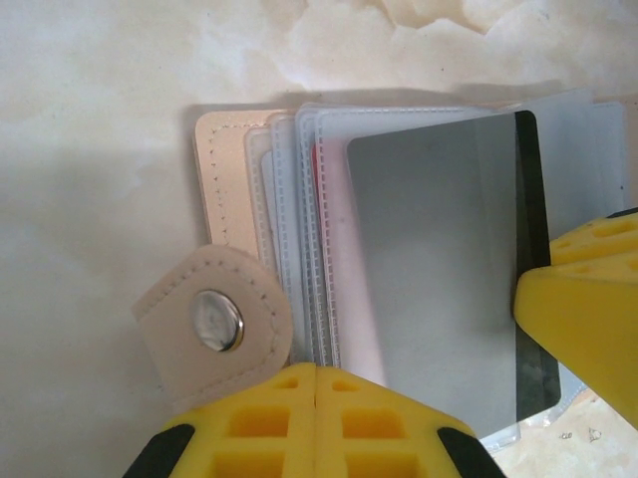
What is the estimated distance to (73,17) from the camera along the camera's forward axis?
0.080 meters

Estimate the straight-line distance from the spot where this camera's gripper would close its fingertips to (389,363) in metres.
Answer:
0.019

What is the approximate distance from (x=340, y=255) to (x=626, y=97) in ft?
0.471

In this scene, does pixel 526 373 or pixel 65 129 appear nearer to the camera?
pixel 65 129

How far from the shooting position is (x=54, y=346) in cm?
7.8

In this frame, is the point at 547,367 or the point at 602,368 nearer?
the point at 602,368

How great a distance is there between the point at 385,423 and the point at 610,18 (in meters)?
0.173

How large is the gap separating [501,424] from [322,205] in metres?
0.081

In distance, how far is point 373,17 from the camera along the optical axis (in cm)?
10.8

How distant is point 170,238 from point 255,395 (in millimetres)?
39

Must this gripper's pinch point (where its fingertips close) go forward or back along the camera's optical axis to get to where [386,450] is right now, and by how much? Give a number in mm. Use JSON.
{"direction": "back", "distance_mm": 36}

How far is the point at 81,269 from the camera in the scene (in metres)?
0.080

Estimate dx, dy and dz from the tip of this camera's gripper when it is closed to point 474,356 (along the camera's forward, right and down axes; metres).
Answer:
(0.011, 0.042, -0.004)

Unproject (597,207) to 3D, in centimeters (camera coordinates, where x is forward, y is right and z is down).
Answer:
(13.2, 9.7, -1.2)

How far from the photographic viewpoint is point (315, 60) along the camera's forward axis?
10.1 cm

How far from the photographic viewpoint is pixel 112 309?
0.083m

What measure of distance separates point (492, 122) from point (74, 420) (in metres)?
0.118

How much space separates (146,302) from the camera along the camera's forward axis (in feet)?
0.257

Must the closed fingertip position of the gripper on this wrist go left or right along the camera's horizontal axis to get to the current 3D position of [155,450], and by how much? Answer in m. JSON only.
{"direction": "left", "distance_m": 0.024}

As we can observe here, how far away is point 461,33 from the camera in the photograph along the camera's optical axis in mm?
120

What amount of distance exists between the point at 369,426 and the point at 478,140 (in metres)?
0.072

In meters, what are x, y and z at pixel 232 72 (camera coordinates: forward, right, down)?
(0.093, -0.019, -0.040)

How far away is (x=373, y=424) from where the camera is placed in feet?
0.234

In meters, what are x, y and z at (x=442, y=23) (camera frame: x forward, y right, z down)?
(0.117, 0.039, -0.066)

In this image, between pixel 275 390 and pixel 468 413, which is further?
pixel 468 413
